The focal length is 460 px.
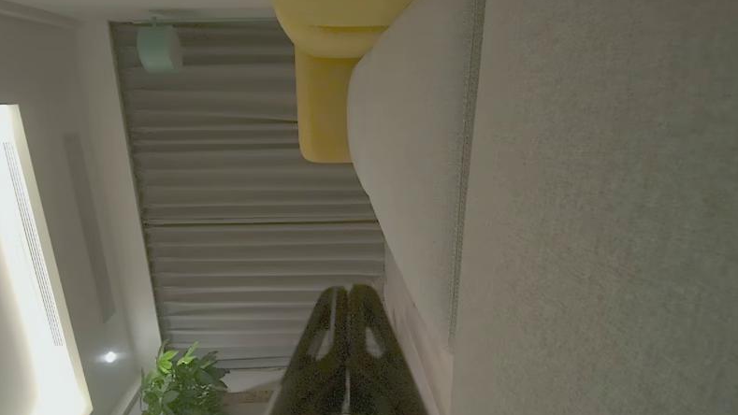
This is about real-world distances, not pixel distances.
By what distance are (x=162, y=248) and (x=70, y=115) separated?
1215 millimetres

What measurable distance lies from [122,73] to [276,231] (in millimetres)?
1659

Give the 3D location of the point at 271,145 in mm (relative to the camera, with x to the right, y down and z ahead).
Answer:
(-769, -484, 3687)

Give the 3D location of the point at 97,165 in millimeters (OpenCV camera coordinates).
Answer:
(-2136, -330, 3574)

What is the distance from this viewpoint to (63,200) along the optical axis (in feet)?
10.36

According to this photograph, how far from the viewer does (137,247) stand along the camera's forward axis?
3.76 meters

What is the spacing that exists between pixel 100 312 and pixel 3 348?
3.052 ft

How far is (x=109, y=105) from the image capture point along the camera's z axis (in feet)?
11.42

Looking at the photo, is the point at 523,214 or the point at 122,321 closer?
the point at 523,214

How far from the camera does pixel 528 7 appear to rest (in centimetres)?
29.0

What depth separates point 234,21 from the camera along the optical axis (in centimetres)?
345.4

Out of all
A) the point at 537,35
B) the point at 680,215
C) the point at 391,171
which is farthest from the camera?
the point at 391,171

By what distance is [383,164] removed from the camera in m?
1.05

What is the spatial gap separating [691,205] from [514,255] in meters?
0.14

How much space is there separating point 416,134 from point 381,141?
0.42 m

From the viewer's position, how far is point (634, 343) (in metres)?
0.18

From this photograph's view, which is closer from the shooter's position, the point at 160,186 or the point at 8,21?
the point at 8,21

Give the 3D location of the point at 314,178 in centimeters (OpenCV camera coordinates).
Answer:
(-44.2, -23.3, 377.2)

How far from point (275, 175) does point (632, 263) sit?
12.088 feet

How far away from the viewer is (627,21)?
19.6cm

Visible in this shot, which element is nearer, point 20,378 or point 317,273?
point 20,378

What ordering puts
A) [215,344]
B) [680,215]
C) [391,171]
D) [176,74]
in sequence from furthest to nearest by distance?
[215,344] > [176,74] > [391,171] > [680,215]

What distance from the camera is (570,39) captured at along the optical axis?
0.24 metres
